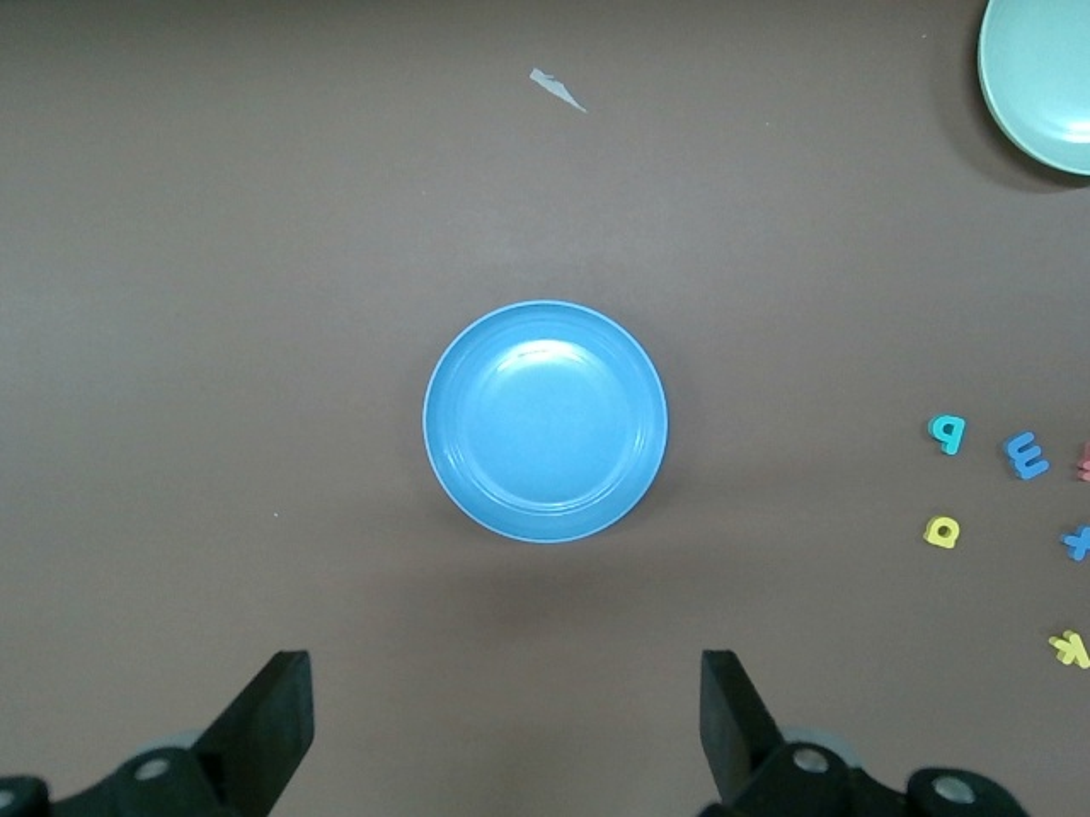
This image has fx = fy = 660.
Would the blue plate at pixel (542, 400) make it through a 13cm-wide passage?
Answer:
no
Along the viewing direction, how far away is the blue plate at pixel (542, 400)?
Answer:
About 55.5cm from the camera.
